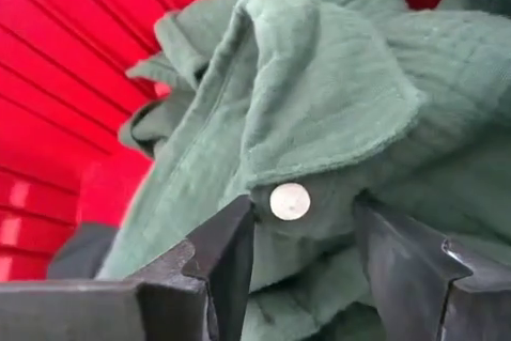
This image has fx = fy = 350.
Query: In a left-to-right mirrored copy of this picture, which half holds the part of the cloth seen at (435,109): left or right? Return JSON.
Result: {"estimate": "left"}
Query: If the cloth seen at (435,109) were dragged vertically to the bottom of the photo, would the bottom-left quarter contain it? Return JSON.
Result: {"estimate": "no"}
